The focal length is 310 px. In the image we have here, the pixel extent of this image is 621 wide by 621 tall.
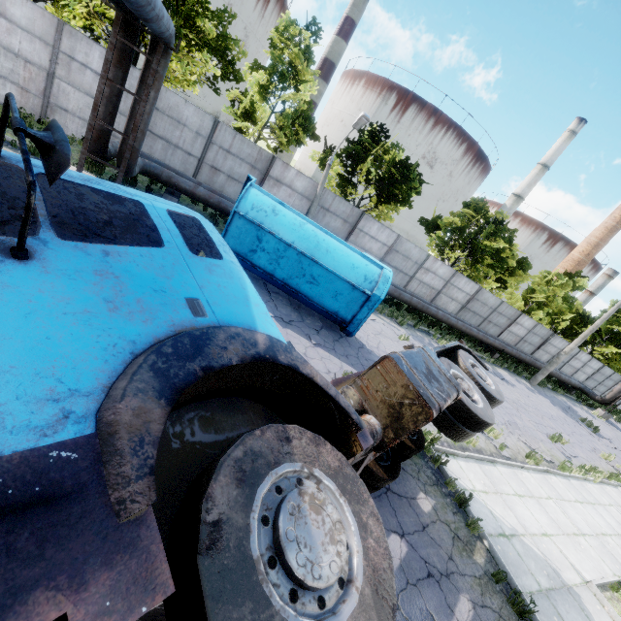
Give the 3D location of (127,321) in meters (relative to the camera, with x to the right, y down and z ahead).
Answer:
(-1.02, 0.06, 1.72)

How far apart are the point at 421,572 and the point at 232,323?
561 cm

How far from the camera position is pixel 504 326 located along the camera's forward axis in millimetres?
26094

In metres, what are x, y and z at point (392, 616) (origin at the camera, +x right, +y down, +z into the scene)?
(0.43, 1.60, 1.62)

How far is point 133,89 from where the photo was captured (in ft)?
41.3

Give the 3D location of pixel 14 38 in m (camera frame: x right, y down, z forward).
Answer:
(-10.59, -9.72, 11.09)

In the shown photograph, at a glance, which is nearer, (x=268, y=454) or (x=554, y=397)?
(x=268, y=454)

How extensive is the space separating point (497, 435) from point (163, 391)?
12820 mm

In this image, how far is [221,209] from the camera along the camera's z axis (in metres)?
13.0

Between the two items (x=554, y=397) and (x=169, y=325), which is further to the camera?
(x=554, y=397)

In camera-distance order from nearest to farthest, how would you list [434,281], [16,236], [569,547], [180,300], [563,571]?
1. [180,300]
2. [16,236]
3. [563,571]
4. [569,547]
5. [434,281]

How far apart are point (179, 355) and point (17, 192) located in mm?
2048

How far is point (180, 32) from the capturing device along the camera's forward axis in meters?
12.7

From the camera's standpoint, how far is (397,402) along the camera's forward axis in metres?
3.39

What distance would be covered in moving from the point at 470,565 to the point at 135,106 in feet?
45.4

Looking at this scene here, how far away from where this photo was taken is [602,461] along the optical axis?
643 inches

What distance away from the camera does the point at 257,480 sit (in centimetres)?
166

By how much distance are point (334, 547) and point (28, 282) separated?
205cm

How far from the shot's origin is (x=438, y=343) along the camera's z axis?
1772 centimetres

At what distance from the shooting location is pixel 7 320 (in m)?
1.34

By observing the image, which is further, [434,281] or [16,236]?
[434,281]

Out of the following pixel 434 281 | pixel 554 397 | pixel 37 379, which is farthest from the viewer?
pixel 554 397

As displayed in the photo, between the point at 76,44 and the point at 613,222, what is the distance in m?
94.9
